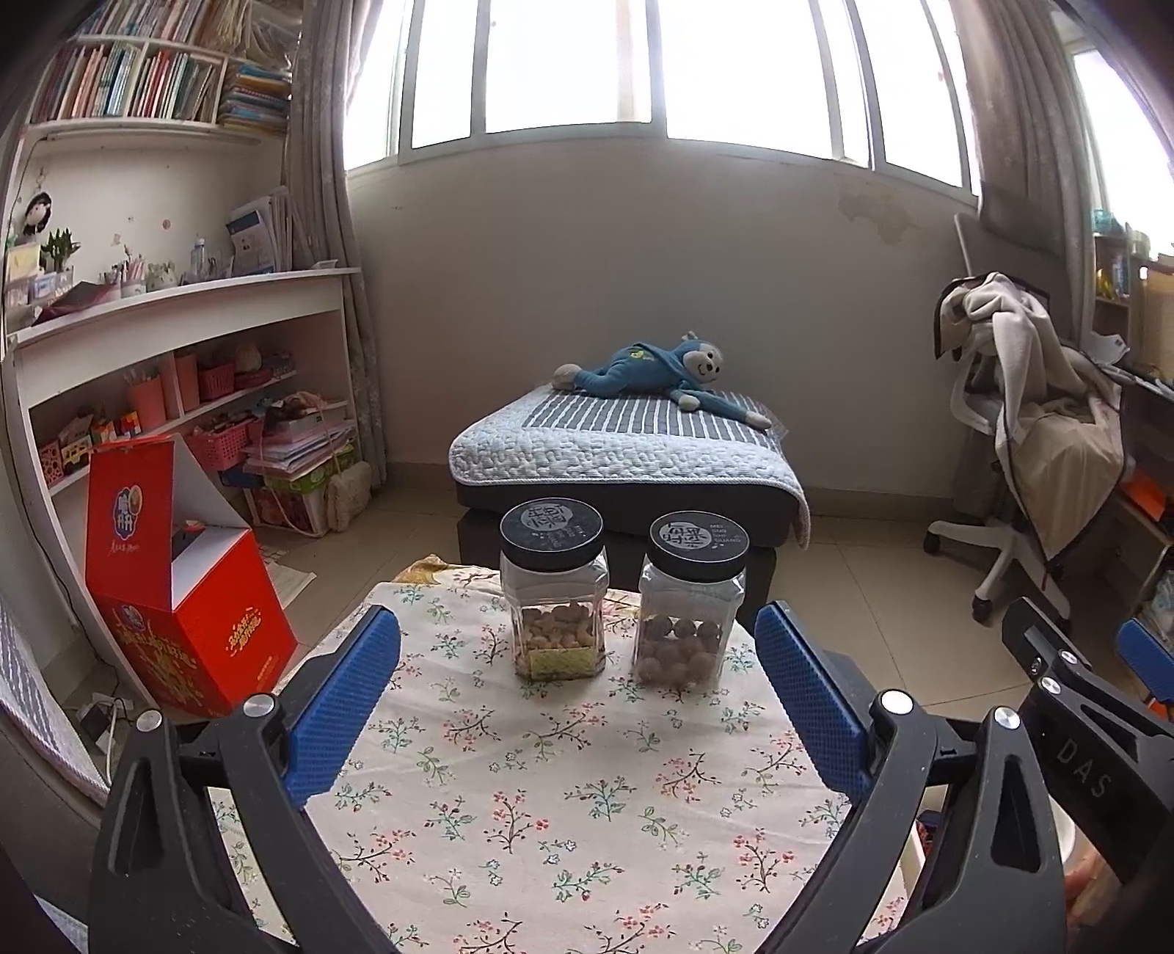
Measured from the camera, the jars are 15.2 inches away.
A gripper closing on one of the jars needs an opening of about 3.6 inches.
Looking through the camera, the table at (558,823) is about 11.3 inches away.
